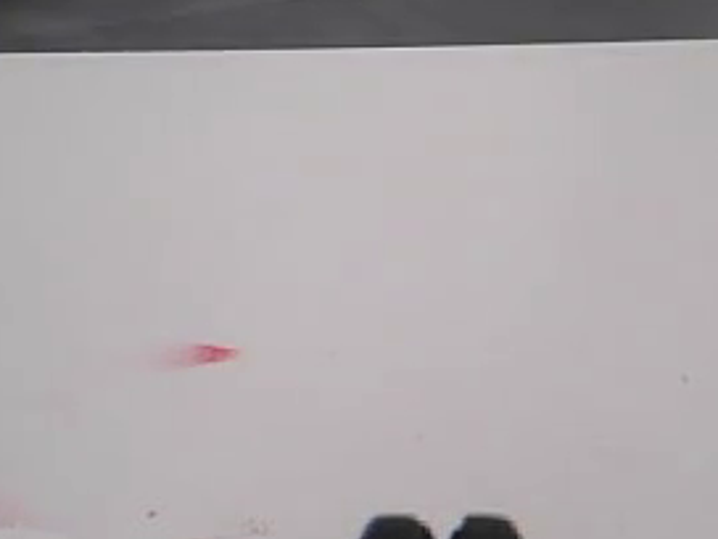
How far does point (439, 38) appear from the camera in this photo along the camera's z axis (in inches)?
50.78

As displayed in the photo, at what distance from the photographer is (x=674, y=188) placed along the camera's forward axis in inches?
21.00

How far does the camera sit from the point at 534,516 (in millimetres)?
380

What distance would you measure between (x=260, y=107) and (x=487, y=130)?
4.86 inches

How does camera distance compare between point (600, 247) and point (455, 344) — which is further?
point (600, 247)

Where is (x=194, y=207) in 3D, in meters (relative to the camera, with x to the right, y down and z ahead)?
(-0.072, -0.027, 0.574)

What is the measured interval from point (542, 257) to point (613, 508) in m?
0.14

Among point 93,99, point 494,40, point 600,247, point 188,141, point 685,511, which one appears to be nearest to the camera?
point 685,511

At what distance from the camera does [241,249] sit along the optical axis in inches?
21.16

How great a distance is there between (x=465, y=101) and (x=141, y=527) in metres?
0.31

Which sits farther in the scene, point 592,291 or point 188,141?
point 188,141

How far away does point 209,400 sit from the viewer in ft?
1.48

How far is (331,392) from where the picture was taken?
44.5cm

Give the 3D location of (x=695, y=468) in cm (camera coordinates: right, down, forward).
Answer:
(10.2, 6.0, 38.9)

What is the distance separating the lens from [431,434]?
16.47 inches

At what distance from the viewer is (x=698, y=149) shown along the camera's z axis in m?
0.56

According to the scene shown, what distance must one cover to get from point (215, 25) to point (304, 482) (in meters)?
0.97

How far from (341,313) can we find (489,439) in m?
0.10

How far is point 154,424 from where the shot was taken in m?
0.44

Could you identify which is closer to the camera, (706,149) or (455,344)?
(455,344)

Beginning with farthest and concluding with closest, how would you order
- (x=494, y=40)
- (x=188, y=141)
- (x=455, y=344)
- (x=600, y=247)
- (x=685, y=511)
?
(x=494, y=40)
(x=188, y=141)
(x=600, y=247)
(x=455, y=344)
(x=685, y=511)

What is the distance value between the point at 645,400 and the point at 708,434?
0.03 m

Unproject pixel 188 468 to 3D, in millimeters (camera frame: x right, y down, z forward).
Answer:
(-55, 64, 421)
